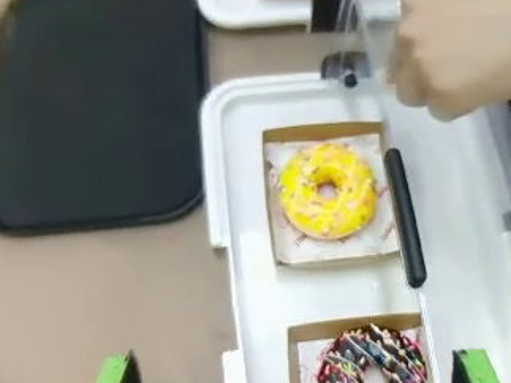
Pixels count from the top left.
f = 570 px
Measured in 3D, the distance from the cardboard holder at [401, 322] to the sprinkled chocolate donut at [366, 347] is 4 cm.
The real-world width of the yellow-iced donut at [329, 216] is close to 9 cm.
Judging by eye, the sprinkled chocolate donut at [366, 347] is 48 cm from the camera.
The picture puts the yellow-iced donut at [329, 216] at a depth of 52 cm.
